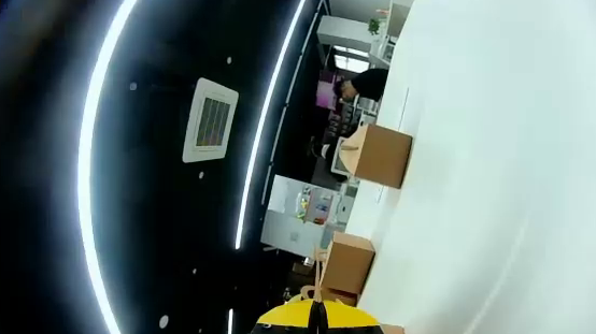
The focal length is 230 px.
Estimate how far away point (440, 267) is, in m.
0.166
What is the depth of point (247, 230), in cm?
472.5
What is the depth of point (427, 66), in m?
0.332
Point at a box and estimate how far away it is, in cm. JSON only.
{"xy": [377, 150], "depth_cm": 36.6}
